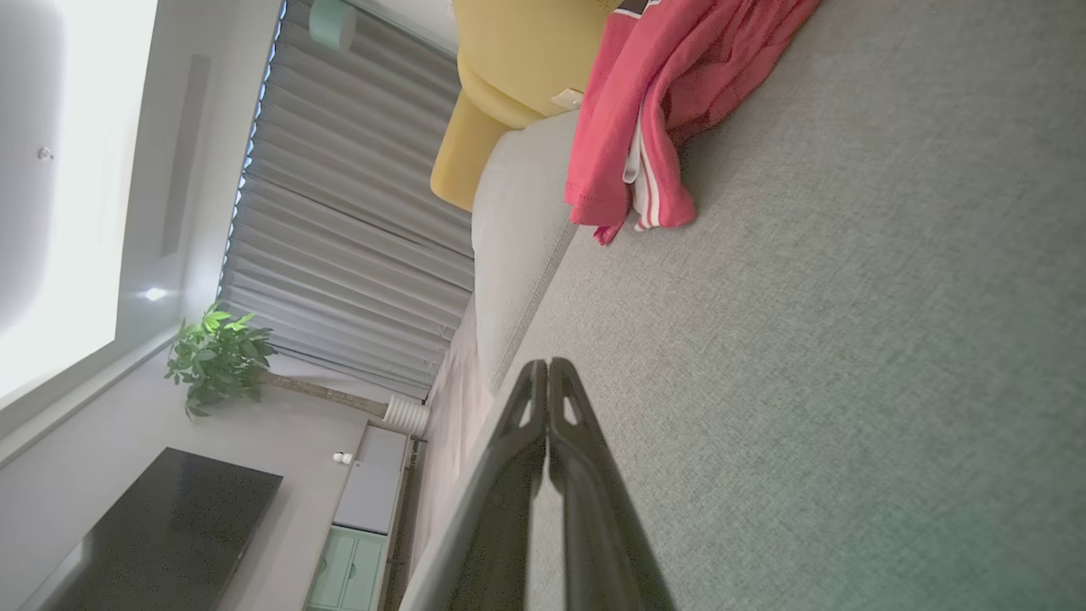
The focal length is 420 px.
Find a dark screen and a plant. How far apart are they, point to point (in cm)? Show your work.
Dark screen: pixel (161, 526), depth ≈ 210.9 cm
Plant: pixel (216, 356), depth ≈ 305.1 cm
Difference in the image plane ≈ 95.3 cm
Depth difference = 305.1 − 210.9 = 94.2 cm
Straight-line distance = √(difference in the image plane² + depth difference²) = √(95.3² + 94.2²) = 134.0 cm
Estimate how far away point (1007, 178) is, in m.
0.112
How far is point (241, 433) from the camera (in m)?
2.960
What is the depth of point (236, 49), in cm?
288.0
